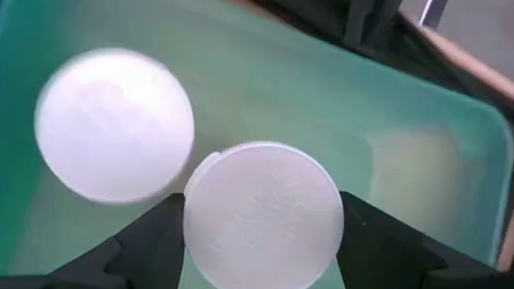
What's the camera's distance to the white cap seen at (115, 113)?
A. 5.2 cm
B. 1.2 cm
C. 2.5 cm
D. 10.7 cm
D
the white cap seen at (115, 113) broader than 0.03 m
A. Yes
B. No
A
